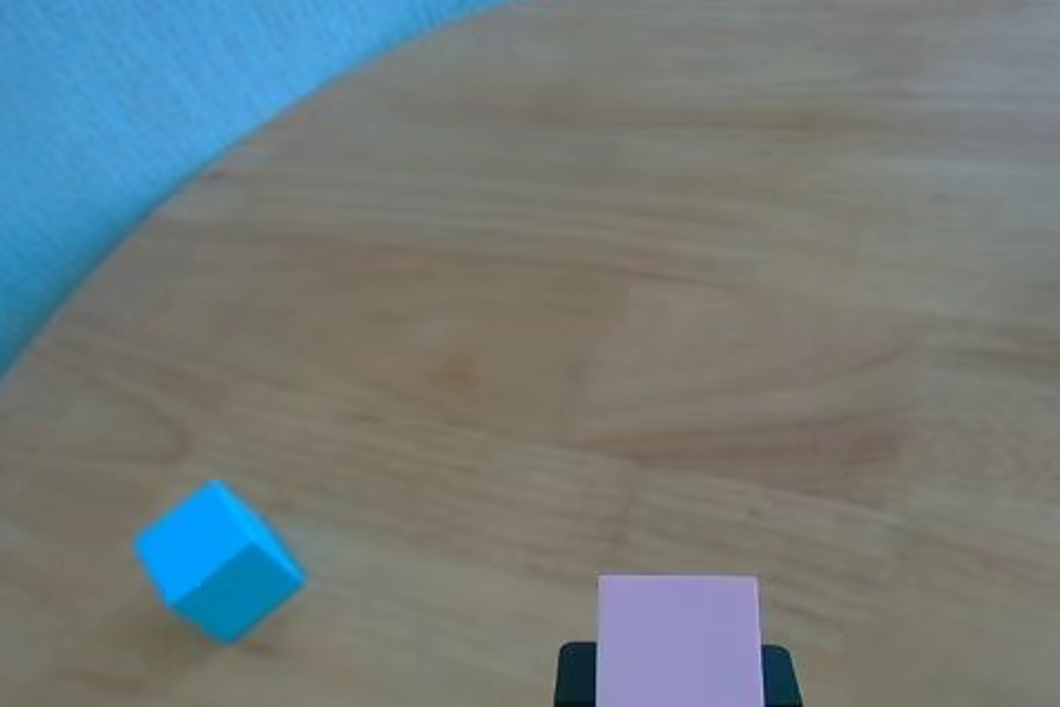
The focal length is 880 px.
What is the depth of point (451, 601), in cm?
26.2
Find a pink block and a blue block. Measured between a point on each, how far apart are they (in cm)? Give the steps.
Pink block: at (681, 643), depth ≈ 15.6 cm
Blue block: at (219, 567), depth ≈ 24.8 cm
Offset across the image ≈ 12.5 cm
Depth offset = 24.8 - 15.6 = 9.2 cm
Straight-line distance = √(offset across the image² + depth offset²) = √(12.5² + 9.2²) = 15.5 cm
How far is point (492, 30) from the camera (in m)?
0.431
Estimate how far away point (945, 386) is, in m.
0.269
